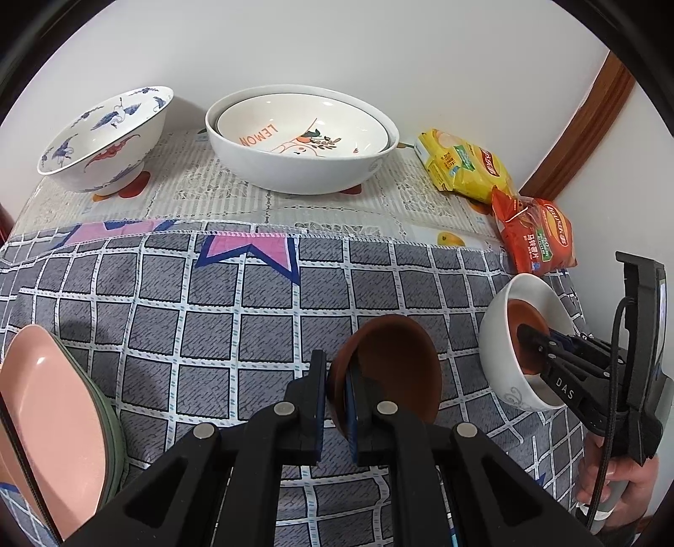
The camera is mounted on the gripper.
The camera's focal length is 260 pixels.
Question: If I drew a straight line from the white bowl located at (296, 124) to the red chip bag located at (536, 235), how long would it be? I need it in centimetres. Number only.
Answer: 32.6

